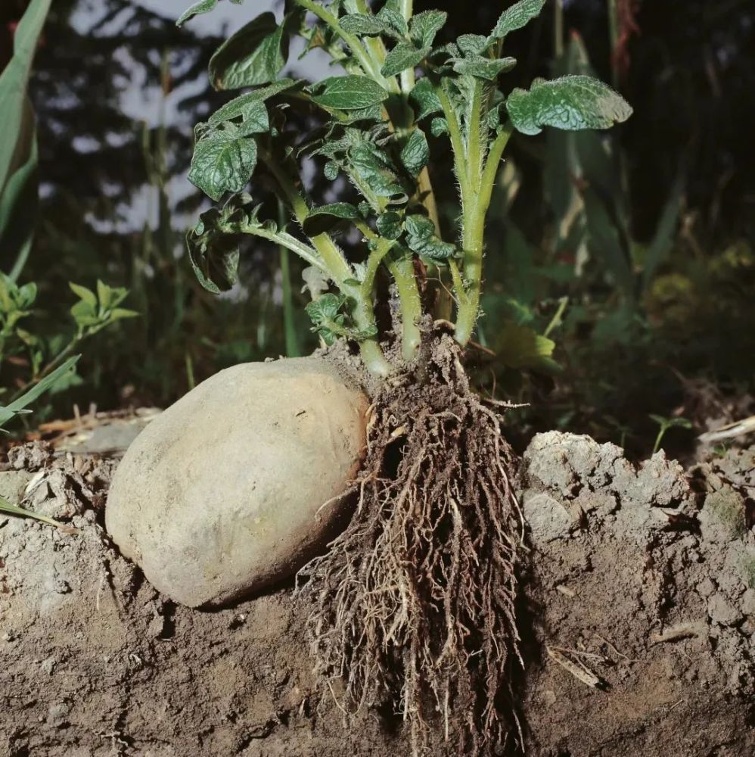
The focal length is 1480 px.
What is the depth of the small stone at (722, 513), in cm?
48.9
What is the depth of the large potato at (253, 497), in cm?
47.2
